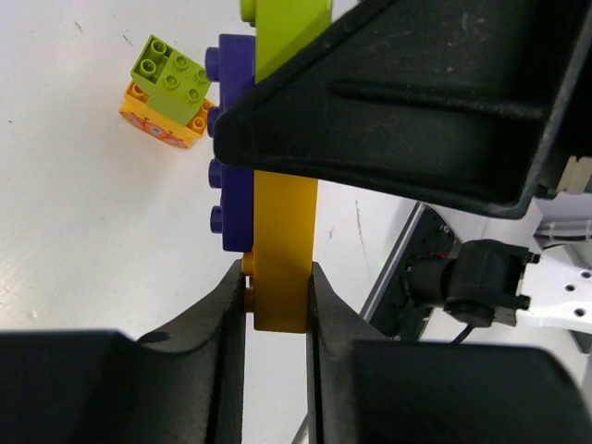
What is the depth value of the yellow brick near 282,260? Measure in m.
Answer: 0.120 metres.
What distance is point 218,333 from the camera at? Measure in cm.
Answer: 8.6 centimetres.
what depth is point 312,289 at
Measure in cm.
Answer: 11.4 centimetres.
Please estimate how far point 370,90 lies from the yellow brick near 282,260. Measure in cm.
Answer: 6.0 centimetres.
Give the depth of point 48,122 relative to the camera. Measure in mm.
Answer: 282 millimetres.
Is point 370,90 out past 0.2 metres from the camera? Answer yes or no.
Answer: No.
